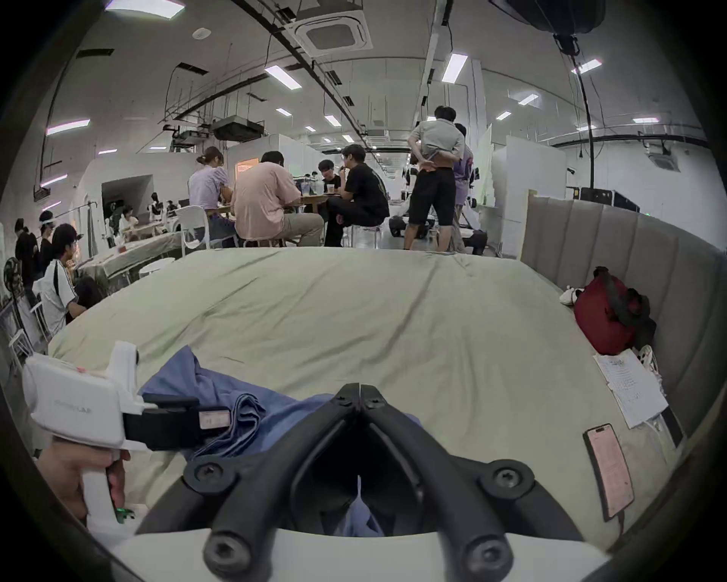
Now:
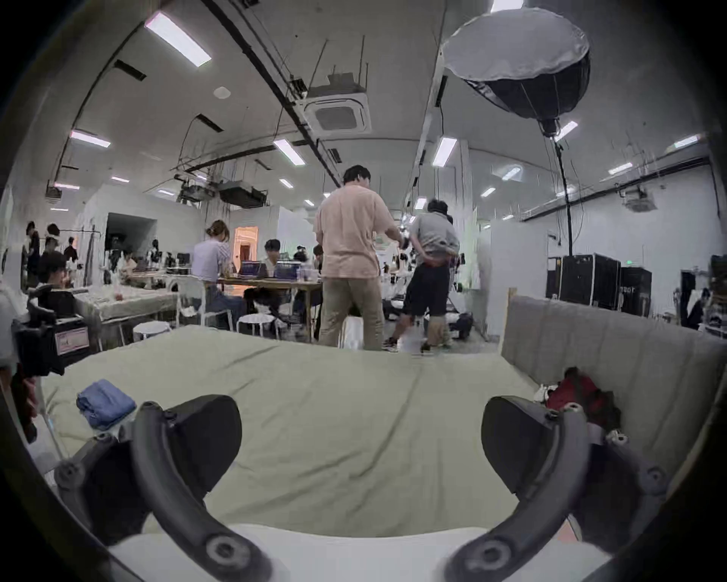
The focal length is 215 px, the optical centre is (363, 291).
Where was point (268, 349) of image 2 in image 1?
[272, 254]
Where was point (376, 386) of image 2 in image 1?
[389, 276]
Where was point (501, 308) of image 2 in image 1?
[517, 226]
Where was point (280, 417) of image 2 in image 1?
[281, 307]
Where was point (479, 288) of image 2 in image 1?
[494, 206]
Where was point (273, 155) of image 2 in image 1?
[265, 84]
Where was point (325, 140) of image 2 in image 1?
[321, 63]
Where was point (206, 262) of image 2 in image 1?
[205, 191]
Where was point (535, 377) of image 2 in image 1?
[558, 284]
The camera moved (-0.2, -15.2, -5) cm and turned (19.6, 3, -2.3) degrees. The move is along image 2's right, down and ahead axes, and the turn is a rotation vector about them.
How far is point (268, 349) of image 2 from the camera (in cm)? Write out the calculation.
Same point in image 1: (272, 254)
Lens distortion: too large to triangulate
Depth ≈ 97.8 cm
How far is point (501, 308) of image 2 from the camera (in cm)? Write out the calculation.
Same point in image 1: (517, 226)
Lens distortion: too large to triangulate
Depth ≈ 274.1 cm
